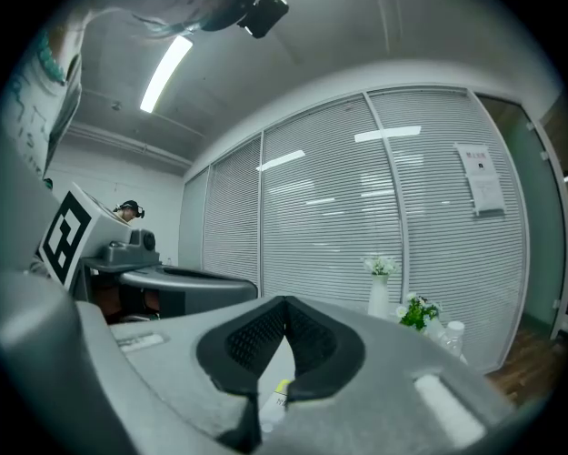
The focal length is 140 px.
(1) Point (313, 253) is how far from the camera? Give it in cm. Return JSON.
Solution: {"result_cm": 98.2}
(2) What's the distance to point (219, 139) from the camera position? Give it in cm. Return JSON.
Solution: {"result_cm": 192.8}
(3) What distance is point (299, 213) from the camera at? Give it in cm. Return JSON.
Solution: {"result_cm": 107.4}
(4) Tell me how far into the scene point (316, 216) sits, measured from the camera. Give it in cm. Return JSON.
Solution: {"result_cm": 99.9}
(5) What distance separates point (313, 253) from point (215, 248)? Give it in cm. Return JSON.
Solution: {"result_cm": 123.0}
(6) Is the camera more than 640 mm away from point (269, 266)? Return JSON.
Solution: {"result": true}
